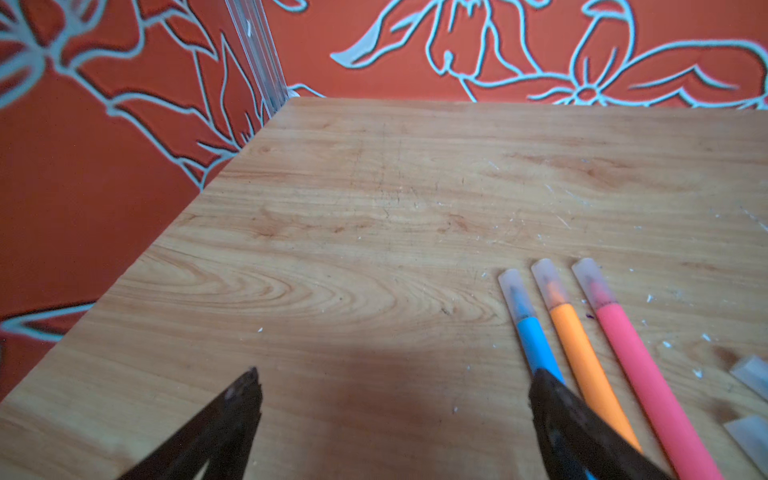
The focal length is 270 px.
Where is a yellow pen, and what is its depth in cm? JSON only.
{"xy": [598, 394], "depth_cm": 14.7}
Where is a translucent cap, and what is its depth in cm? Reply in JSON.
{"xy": [545, 272], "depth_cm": 20.2}
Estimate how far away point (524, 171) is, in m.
0.30
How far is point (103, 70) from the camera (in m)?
0.25
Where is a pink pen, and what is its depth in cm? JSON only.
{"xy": [692, 461], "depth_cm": 12.8}
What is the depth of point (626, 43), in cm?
35.6
